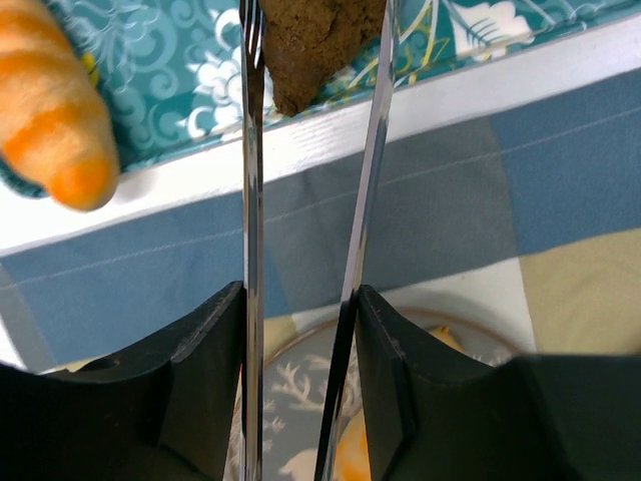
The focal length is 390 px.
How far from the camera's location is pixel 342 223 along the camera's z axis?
22.7 cm

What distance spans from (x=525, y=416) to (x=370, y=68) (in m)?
0.202

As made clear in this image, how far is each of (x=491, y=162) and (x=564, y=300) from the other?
92 millimetres

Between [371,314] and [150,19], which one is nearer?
[371,314]

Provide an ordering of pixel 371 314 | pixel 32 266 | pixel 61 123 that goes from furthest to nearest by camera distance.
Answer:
pixel 32 266 > pixel 61 123 > pixel 371 314

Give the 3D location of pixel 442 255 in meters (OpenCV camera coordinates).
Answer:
(0.073, 0.005, 0.226)

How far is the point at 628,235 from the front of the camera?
0.213 meters

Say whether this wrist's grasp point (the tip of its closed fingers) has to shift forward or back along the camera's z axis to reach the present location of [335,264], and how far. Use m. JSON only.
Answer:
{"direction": "forward", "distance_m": 0.083}

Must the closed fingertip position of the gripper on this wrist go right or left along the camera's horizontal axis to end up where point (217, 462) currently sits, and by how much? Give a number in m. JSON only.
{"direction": "left", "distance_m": 0.022}

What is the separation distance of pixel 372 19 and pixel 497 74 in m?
0.078

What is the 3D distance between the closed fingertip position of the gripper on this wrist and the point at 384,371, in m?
0.067

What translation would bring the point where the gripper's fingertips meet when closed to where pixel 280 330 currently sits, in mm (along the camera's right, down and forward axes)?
(-17, 35, 94)

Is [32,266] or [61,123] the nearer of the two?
[61,123]

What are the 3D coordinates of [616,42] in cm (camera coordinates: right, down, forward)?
(14.9, -10.1, 19.2)

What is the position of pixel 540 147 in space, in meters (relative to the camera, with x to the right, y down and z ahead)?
(0.119, -0.053, 0.207)

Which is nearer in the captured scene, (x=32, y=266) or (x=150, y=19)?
(x=150, y=19)

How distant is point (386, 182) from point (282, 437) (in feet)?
0.584

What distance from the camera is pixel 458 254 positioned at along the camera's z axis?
225mm

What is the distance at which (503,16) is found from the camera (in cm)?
19.3

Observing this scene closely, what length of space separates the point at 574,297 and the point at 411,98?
14.7 cm

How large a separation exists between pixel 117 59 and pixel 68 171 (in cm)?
7.1

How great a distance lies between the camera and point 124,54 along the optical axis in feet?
0.701

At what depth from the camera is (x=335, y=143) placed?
8.54 inches

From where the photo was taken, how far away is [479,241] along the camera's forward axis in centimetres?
22.2

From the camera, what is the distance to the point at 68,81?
0.638 feet

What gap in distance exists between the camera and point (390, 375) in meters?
0.079

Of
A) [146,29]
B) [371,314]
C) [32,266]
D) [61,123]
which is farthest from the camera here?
[32,266]
